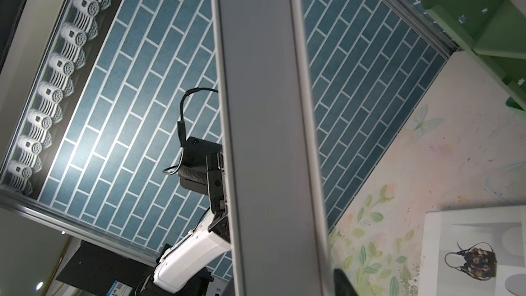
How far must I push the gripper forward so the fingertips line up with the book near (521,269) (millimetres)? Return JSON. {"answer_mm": 160}
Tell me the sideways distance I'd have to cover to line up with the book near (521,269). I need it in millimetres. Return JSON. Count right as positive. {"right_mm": 327}
